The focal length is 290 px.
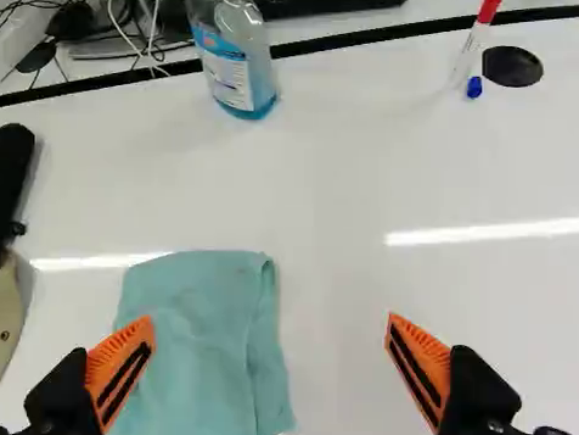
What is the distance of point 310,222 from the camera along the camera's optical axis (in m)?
0.37

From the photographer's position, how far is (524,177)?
0.39 m

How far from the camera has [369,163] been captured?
410 millimetres

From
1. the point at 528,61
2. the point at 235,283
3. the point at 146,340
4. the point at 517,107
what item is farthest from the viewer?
the point at 528,61

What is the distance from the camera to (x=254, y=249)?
1.173 feet

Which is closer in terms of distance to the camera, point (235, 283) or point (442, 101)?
point (235, 283)

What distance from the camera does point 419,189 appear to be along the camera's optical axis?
0.39 metres

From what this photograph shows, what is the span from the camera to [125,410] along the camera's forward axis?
239 millimetres

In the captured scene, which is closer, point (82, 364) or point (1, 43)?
point (82, 364)

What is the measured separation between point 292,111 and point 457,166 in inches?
9.47

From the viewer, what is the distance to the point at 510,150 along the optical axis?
40.7cm

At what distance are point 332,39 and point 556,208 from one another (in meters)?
0.42

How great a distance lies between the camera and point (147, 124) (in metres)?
0.47

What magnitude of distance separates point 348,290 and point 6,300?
0.42m

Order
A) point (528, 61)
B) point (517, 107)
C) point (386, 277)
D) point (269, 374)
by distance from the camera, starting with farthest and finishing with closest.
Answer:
point (528, 61) > point (517, 107) > point (386, 277) > point (269, 374)

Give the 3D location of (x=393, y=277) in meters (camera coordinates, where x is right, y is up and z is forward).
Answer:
(0.116, -0.068, 0.332)

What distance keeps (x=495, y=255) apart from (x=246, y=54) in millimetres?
375

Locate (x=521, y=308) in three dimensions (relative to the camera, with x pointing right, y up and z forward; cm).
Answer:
(24.0, -9.5, 30.8)

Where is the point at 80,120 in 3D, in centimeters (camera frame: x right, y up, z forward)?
(-35.4, 16.5, 48.7)

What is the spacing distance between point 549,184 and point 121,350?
18.84 inches

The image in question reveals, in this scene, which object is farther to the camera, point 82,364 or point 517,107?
point 517,107

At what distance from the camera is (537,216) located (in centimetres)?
35.9

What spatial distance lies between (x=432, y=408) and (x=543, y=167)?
0.39 metres
